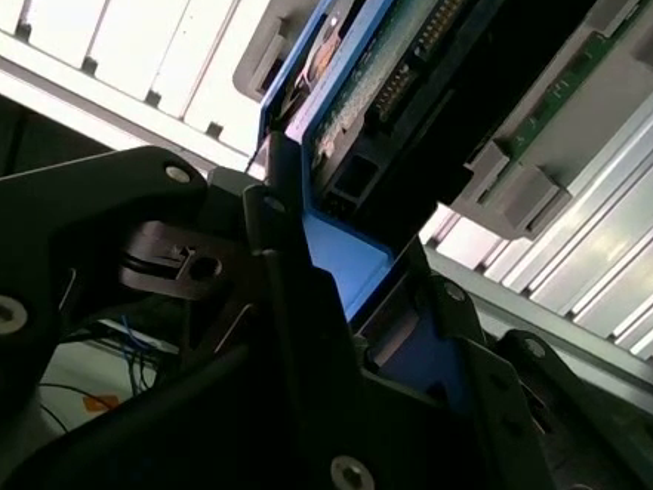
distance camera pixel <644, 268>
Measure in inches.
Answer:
15.9
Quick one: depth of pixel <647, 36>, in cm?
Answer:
31.9
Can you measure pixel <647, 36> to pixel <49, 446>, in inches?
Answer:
13.8
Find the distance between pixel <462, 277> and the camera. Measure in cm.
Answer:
40.4
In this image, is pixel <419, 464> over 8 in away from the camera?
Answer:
No.
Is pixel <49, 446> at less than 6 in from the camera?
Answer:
Yes.
